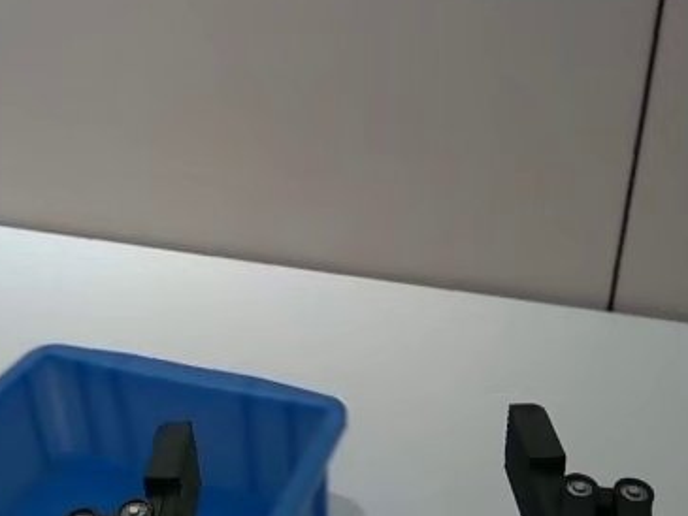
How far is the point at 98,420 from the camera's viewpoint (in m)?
0.402

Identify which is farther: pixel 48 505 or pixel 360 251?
pixel 360 251

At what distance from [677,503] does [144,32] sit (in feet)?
1.610

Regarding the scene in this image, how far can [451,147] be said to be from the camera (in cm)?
54.8

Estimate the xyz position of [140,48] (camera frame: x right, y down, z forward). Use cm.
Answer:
(-16.3, -16.9, 58.8)

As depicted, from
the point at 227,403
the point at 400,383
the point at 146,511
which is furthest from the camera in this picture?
the point at 400,383

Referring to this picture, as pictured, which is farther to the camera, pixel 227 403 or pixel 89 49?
pixel 89 49

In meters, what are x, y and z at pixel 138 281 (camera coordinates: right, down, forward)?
(-0.169, 0.019, 0.607)

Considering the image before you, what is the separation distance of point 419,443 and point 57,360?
207mm

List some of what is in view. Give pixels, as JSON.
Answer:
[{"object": "table", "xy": [351, 456]}]

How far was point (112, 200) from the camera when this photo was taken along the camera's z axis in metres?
0.663

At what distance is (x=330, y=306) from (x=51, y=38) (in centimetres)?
32.2

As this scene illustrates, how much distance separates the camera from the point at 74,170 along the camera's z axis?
25.98 inches

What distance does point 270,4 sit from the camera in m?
0.542

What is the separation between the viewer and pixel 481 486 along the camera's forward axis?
1.319ft

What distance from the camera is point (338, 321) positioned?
0.552 m

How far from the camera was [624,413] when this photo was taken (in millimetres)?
453

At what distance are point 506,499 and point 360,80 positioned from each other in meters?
0.310
